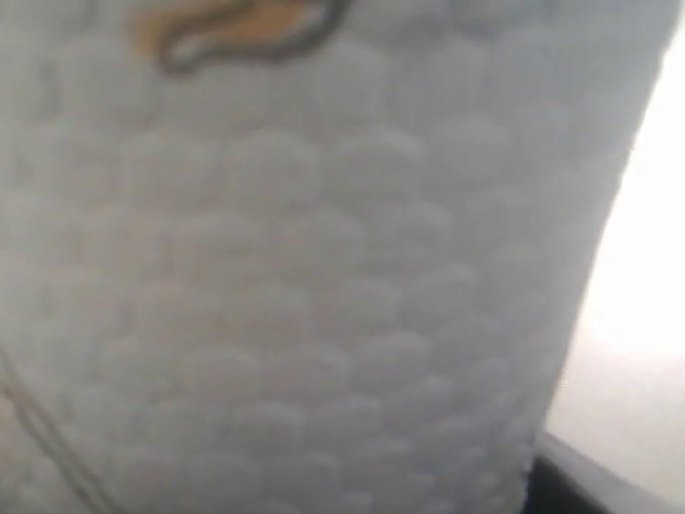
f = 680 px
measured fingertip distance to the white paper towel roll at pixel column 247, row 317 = 70 mm
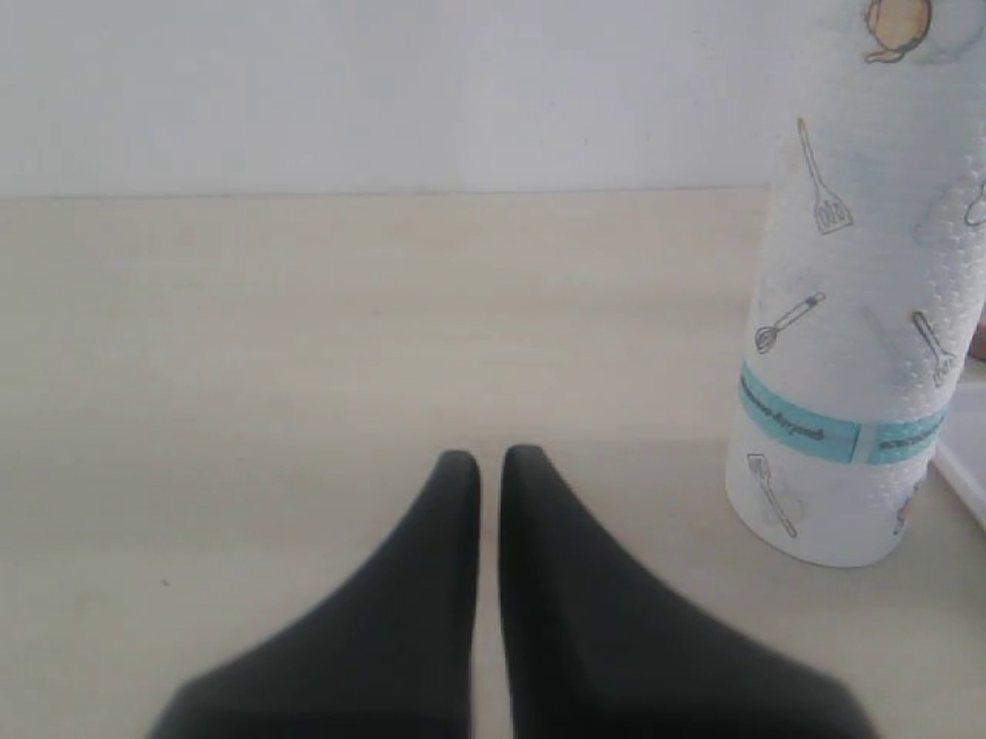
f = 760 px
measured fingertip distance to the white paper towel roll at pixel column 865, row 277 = 198 mm
